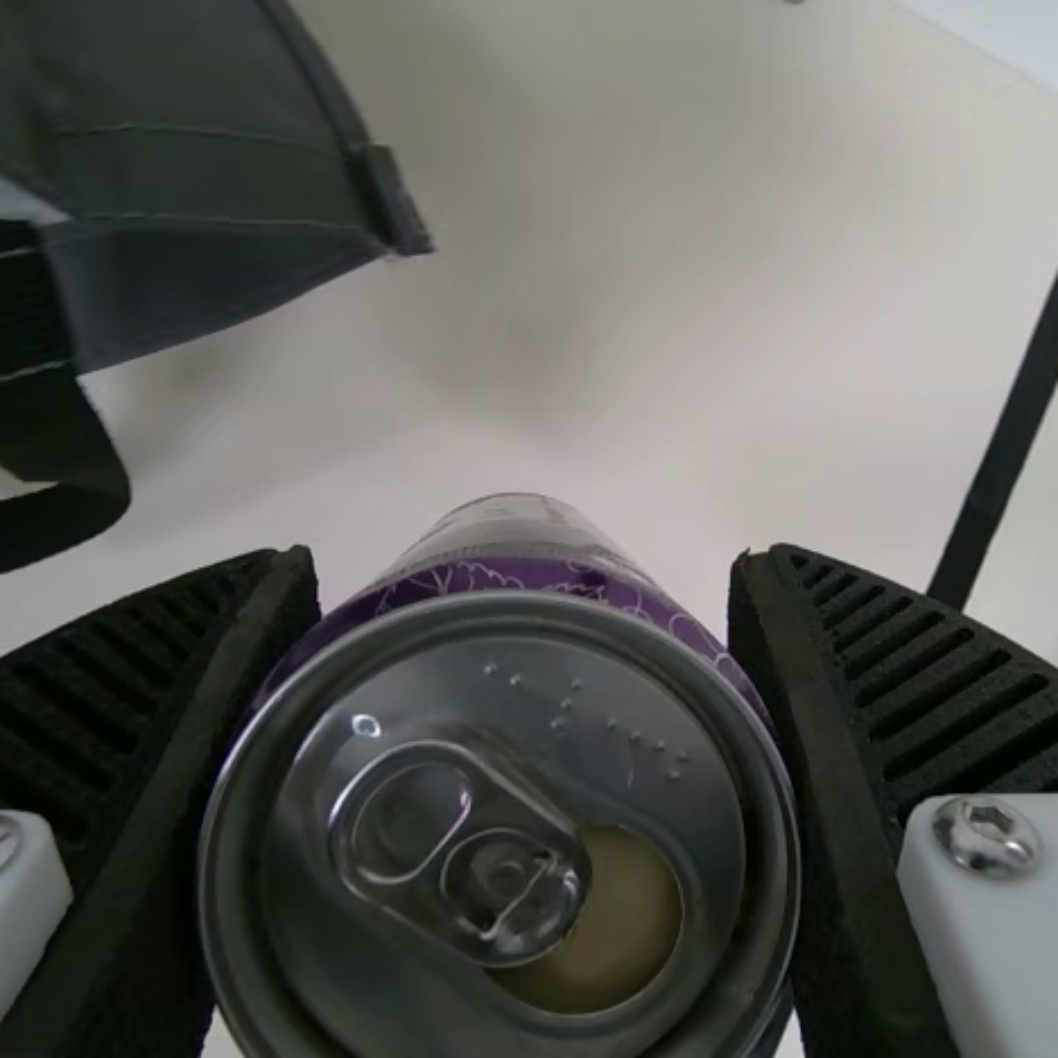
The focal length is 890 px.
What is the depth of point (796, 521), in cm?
36.6
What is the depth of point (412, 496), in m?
0.343
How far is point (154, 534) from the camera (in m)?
0.329
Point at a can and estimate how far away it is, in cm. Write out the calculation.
Location: (505, 830)
Opposite edges: (220, 776), (785, 776)
Size in pixels = 785 - 220 = 565 px
Real size ≈ 5.1 cm
Distance from the camera = focal length × real size / size in pixels = 890 × 5.1 / 565 = 8.0 cm
